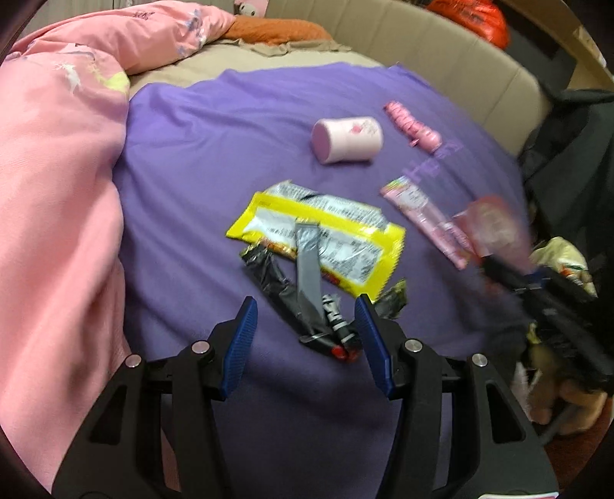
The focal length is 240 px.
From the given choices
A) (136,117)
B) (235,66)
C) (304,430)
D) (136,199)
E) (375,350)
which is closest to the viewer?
(375,350)

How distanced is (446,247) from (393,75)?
72.1cm

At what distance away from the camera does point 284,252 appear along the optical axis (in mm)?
161

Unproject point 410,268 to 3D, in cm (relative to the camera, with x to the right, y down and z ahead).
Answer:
(9.0, 1.9, 18.4)

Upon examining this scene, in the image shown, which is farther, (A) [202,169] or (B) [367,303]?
(A) [202,169]

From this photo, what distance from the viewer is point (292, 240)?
0.538 ft

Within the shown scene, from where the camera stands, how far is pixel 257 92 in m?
0.308

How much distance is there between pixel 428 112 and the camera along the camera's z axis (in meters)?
0.432

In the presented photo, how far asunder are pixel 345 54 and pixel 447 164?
68.5 centimetres

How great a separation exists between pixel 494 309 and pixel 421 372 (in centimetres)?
19.6

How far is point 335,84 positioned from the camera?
39.2 cm

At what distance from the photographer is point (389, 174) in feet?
0.830

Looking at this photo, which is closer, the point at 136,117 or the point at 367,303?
the point at 367,303

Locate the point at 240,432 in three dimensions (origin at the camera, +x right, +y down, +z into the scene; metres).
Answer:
(-0.036, 0.105, 0.097)

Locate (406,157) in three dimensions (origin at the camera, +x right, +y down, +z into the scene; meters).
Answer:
(0.139, -0.117, 0.281)

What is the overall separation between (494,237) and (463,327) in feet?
0.261

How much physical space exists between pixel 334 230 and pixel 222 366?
0.392ft

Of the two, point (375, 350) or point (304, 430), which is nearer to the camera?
point (375, 350)

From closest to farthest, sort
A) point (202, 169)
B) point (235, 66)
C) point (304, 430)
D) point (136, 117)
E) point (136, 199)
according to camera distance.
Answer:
point (304, 430) < point (136, 199) < point (202, 169) < point (136, 117) < point (235, 66)

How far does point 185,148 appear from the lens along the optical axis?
0.208 m

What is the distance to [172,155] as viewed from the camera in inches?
7.78

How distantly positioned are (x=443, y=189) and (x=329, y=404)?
0.273m

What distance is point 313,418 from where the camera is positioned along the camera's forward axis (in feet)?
0.354
